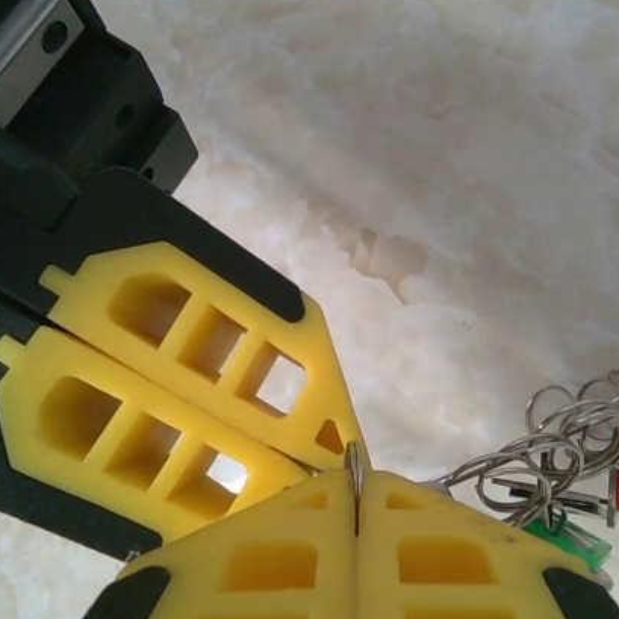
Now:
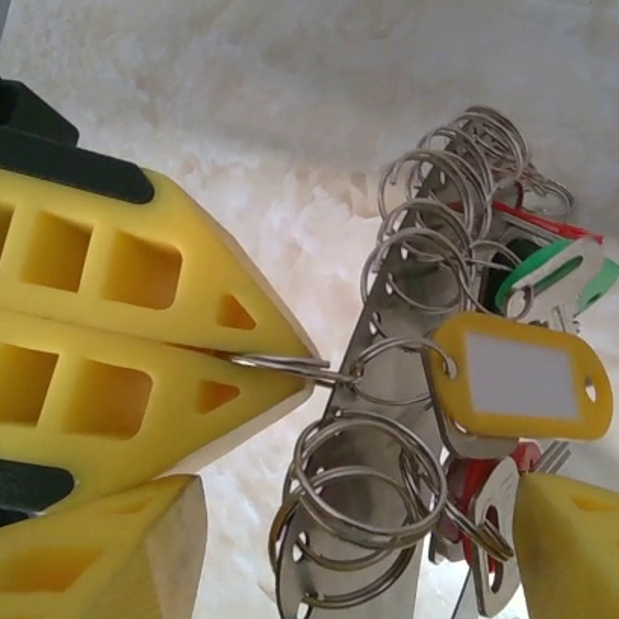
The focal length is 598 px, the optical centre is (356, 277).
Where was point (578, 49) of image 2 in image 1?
[605, 214]
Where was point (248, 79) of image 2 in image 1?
[292, 92]
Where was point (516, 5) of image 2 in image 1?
[566, 150]
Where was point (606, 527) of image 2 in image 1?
on the gripper
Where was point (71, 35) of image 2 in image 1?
out of view
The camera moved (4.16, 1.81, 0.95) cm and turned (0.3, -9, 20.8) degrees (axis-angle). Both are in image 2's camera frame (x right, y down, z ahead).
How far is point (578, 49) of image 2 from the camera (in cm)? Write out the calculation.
Same point in image 1: (605, 214)
Lens distortion: small
Corrected for the turn = (605, 214) rotated by (-0.3, 9, -20.8) degrees = (679, 104)
Shift in x = 679 - 578 = 101 px
Pixels from centre = 679 - 356 = 323 px
Depth = (focal length * move right - pixels from centre * move ahead) / shift = (598 * 4.16 - 323 * 0.95) / 101 = (2487.68 - 306.85) / 101 = 2180.83 / 101 = 21.6 cm
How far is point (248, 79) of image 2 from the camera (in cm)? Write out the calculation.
Same point in image 1: (292, 92)
Lens distortion: small
Corrected for the turn = (292, 92) rotated by (-0.3, 9, -20.8) degrees = (324, 115)
Shift in x = 324 - 248 = 76 px
Pixels from centre = 324 - 356 = -32 px
Depth = (focal length * move right - pixels from centre * move ahead) / shift = (598 * 4.16 - (-32) * 0.95) / 76 = (2487.68 - (-30.4)) / 76 = 2518.08 / 76 = 33.1 cm
